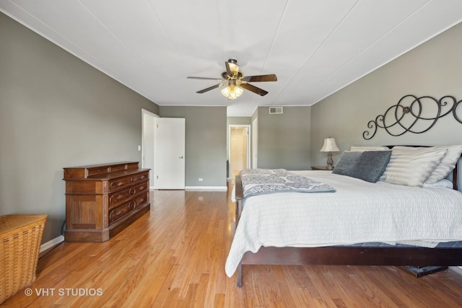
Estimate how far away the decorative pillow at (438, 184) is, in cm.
160.9
